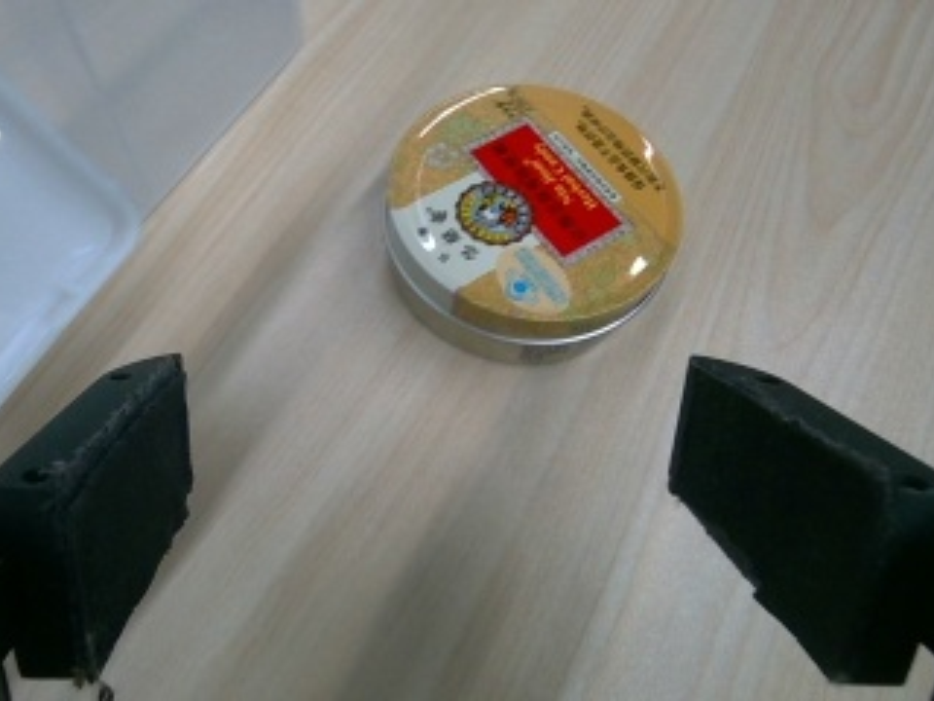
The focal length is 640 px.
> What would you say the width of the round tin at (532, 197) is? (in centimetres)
6.8 cm
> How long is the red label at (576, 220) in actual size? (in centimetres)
3.5 cm
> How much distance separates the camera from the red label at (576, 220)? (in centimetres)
14.7 cm
